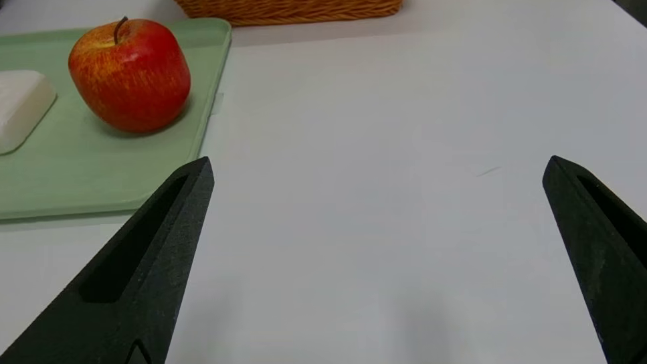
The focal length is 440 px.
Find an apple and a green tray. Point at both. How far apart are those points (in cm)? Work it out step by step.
Apple: pixel (129, 71), depth ≈ 28.7 cm
Green tray: pixel (84, 168), depth ≈ 30.9 cm
Gap in the image plane ≈ 7.7 cm
Depth gap = 30.9 - 28.7 = 2.2 cm
Straight-line distance = √(gap in the image plane² + depth gap²) = √(7.7² + 2.2²) = 8.0 cm
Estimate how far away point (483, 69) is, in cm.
37.3
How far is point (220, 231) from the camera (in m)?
0.262
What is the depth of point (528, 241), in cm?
24.3
